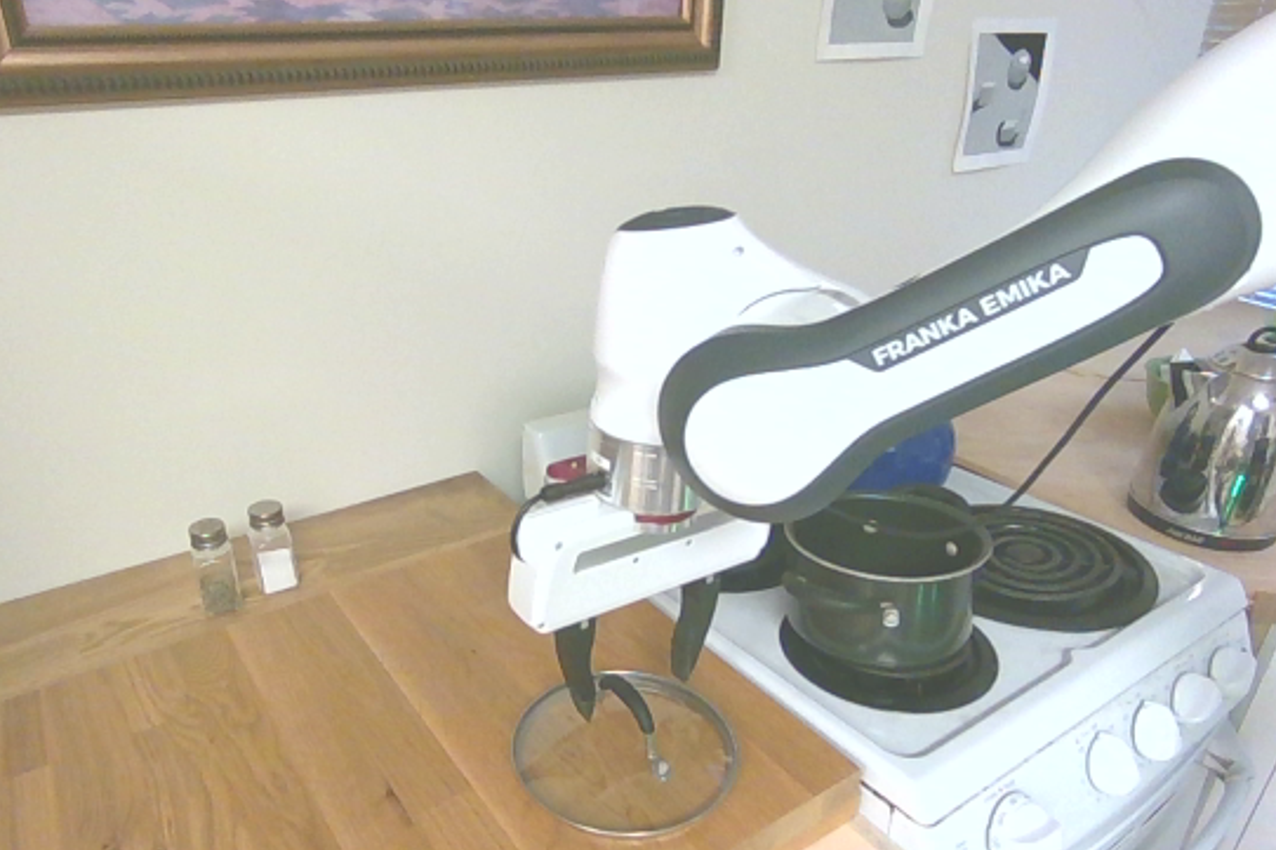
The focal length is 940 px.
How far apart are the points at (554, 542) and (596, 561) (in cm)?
4.2
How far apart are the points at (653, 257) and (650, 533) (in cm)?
18.5
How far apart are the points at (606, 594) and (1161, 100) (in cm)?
38.8
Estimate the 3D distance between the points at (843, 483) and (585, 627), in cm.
23.7
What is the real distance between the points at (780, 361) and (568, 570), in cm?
21.5
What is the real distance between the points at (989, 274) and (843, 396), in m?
0.076
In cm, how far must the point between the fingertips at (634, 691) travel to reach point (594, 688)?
5.3
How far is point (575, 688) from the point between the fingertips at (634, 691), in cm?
5.6
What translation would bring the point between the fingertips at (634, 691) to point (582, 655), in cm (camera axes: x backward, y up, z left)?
6.1, 3.9, 4.0
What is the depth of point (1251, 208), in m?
0.357
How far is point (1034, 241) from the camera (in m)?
0.378
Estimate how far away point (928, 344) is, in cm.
40.0
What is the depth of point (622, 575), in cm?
60.9
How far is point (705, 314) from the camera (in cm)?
52.6
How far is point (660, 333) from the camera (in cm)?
52.9
